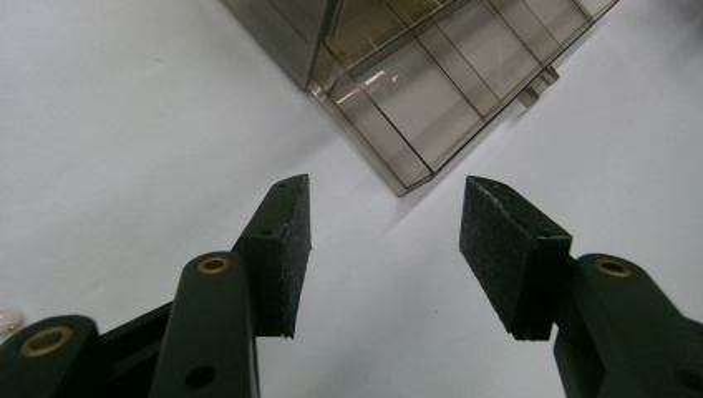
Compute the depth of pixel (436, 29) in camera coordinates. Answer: 223 millimetres
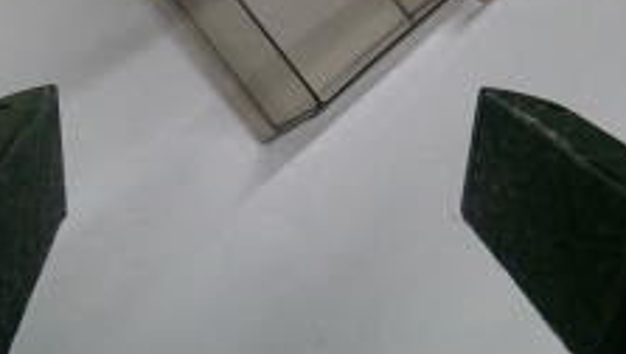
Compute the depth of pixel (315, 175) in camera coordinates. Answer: 193 millimetres
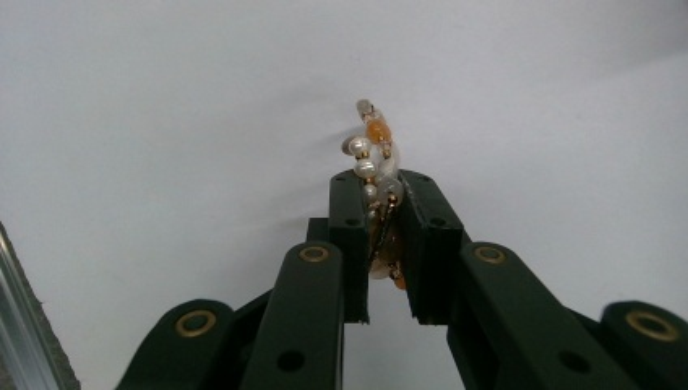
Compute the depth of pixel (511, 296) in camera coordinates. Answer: 62 millimetres
